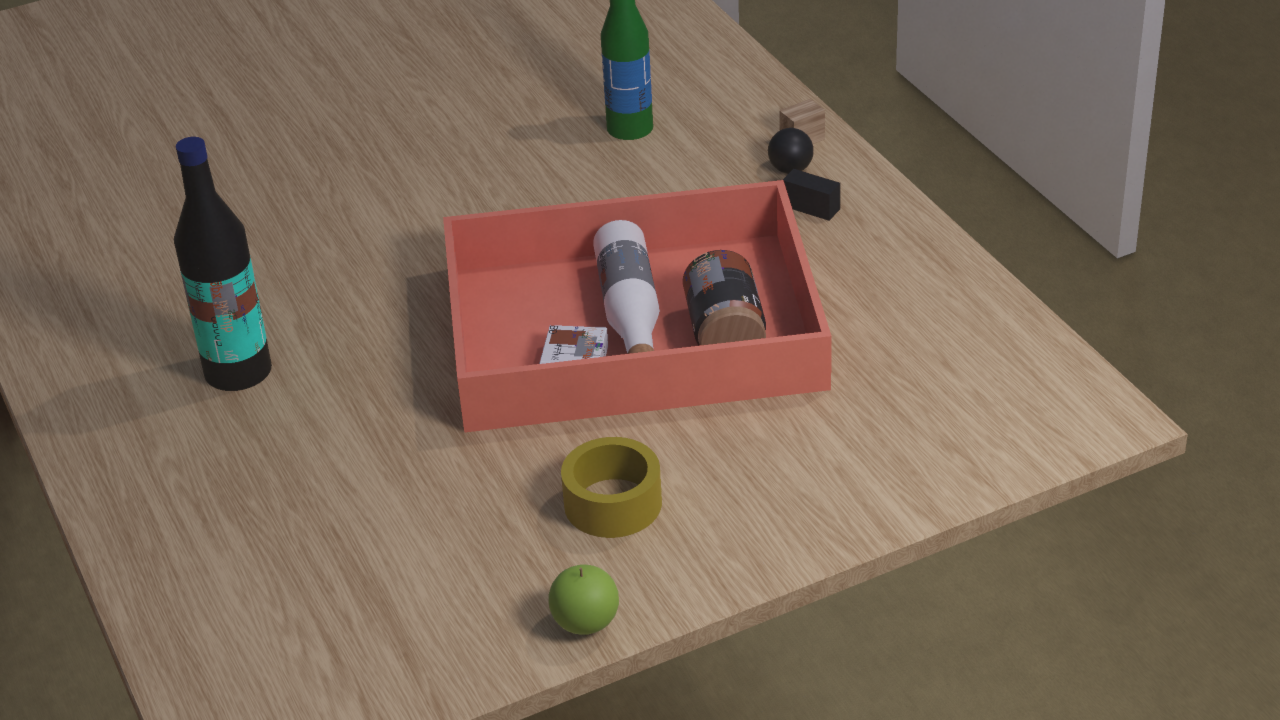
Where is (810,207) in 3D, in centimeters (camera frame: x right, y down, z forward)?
(20.5, -18.3, 260.6)

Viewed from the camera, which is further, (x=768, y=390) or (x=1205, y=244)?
(x=1205, y=244)

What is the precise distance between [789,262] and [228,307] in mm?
641

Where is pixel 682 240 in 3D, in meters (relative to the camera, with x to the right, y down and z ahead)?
(0.050, -0.142, 2.567)

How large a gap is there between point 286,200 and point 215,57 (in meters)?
0.382

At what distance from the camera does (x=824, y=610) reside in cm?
329.9

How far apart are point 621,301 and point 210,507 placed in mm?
502

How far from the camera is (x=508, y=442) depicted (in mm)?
2314

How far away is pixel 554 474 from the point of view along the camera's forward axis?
2.270m

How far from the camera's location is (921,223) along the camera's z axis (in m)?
2.589

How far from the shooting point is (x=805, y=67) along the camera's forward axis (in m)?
4.525

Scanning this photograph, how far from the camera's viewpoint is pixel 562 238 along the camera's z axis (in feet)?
8.347

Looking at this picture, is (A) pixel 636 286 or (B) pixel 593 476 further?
(A) pixel 636 286

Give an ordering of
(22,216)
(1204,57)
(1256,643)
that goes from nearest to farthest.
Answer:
(22,216) → (1256,643) → (1204,57)

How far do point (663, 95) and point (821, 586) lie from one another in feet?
3.005

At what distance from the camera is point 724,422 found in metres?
2.322

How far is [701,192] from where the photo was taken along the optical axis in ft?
8.300
